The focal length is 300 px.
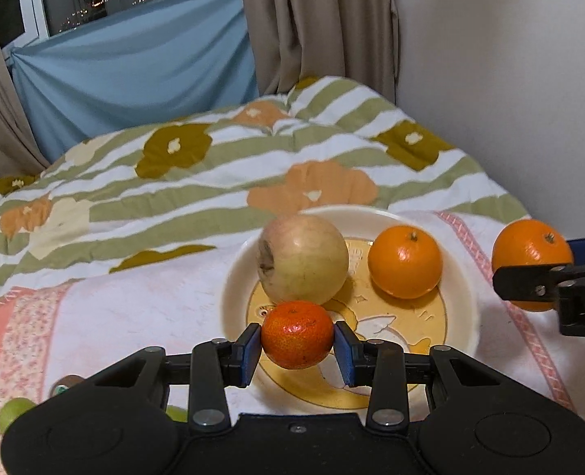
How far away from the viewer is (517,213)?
52.2cm

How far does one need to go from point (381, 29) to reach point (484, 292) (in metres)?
1.288

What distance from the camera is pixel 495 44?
62.8cm

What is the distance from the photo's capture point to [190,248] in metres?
0.580

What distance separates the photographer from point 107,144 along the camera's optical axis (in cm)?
93.4

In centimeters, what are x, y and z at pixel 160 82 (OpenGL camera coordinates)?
(-60.3, 72.3, -117.2)

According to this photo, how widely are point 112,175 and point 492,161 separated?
4.024ft

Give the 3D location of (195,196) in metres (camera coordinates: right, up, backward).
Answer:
(-0.229, 0.099, -0.691)

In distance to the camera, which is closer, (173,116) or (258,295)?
(258,295)

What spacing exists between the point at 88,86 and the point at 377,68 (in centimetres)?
134.0

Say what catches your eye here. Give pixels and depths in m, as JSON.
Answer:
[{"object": "big pale yellow apple", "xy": [303, 259], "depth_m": 0.201}, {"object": "deep-orange mandarin", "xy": [297, 334], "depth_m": 0.135}, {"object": "medium round orange", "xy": [405, 261], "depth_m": 0.214}]

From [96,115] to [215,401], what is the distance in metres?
1.562

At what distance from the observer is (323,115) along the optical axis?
976 mm

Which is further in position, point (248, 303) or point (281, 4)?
point (281, 4)

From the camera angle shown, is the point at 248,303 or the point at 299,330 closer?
the point at 299,330

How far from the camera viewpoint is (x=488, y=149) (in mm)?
843

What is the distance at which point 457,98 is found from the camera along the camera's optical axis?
906mm

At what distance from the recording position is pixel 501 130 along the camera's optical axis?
75.7cm
